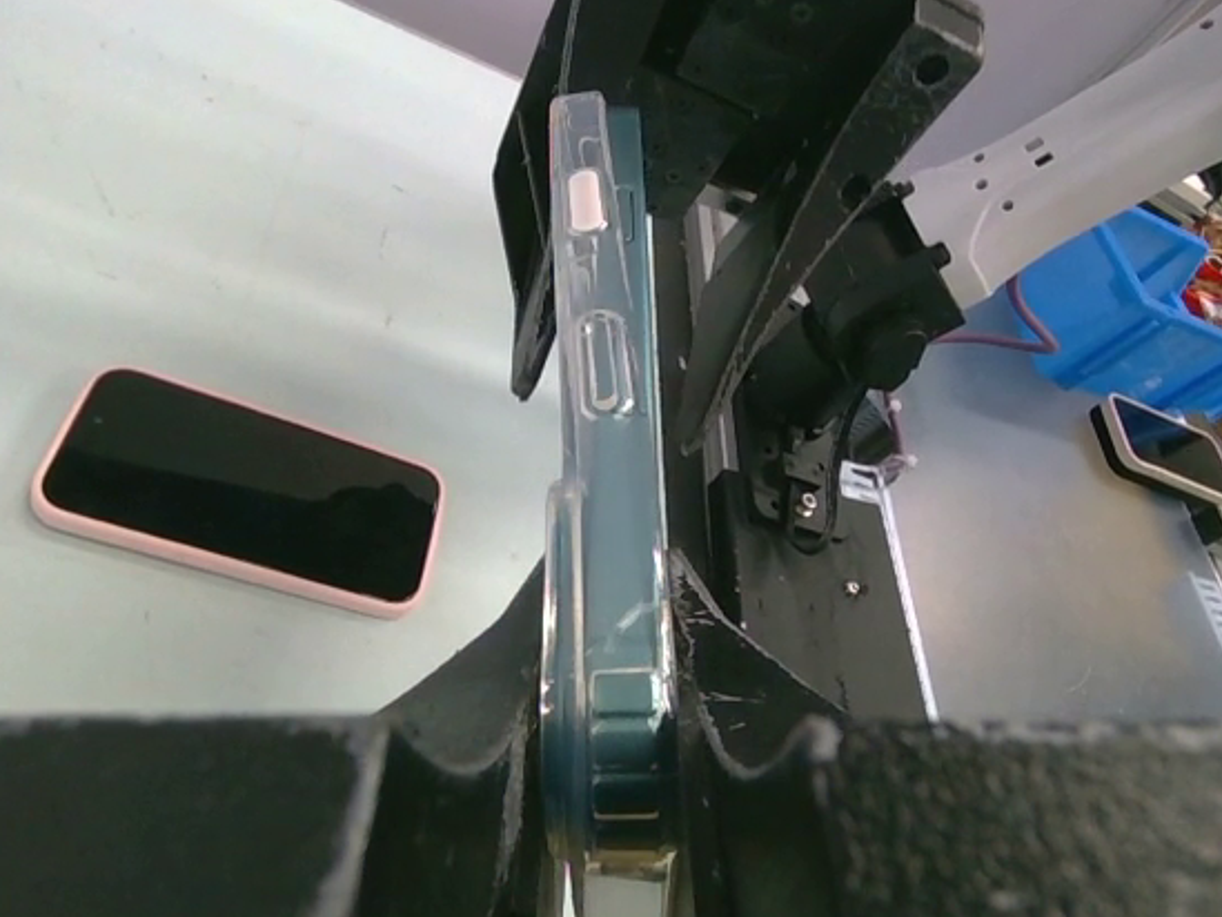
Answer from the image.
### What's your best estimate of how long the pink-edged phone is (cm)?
about 15.1 cm

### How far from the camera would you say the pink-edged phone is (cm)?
about 34.5 cm

